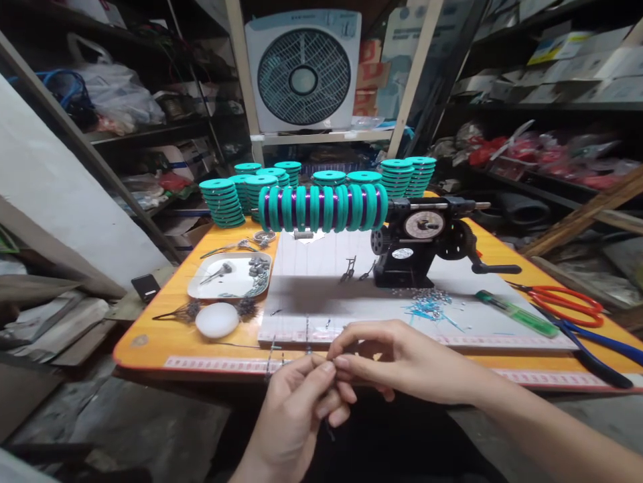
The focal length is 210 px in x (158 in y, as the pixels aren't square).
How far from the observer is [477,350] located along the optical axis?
292mm

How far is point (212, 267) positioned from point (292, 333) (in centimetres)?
22.3

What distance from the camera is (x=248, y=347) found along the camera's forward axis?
27.0 centimetres

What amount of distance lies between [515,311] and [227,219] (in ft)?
1.854

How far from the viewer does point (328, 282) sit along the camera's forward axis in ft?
1.204

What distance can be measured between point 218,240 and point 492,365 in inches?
20.69

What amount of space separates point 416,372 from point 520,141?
5.299 ft

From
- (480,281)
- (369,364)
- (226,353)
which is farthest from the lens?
(480,281)

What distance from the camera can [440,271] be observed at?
408 mm

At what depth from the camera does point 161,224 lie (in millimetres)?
1189

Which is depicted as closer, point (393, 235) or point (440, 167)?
point (393, 235)

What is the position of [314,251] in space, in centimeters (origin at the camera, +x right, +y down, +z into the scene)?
(-1.8, 2.9, 46.4)

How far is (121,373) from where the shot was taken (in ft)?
0.810

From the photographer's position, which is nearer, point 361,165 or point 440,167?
point 361,165

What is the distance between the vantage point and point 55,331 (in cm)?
61.7

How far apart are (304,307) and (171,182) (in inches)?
48.24

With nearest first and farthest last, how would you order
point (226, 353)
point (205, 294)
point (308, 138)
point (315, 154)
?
point (226, 353)
point (205, 294)
point (308, 138)
point (315, 154)

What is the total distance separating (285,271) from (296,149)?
865 mm

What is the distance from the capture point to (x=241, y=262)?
1.346ft

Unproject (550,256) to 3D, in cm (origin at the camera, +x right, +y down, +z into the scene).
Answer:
(104.1, 8.9, 113.3)

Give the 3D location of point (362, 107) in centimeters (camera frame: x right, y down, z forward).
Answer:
(15.3, -67.9, 83.8)

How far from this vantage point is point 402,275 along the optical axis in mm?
366

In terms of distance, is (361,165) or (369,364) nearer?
(369,364)
